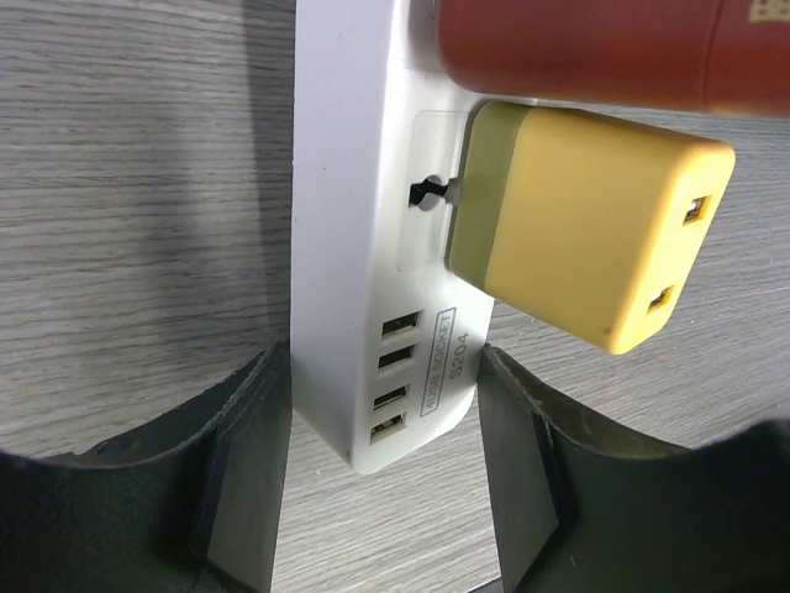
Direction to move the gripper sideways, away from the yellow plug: left.
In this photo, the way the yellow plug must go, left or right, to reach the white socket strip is left.
